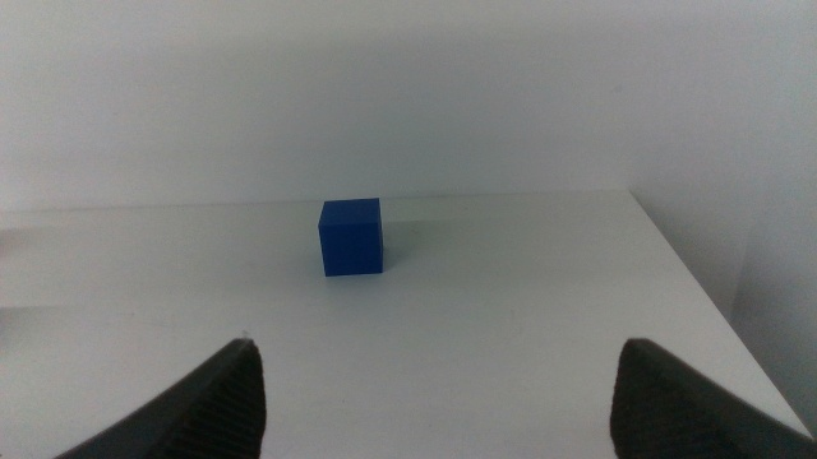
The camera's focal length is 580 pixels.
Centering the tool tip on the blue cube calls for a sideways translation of 5.7 cm to the left.
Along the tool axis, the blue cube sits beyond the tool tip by 35.3 cm.
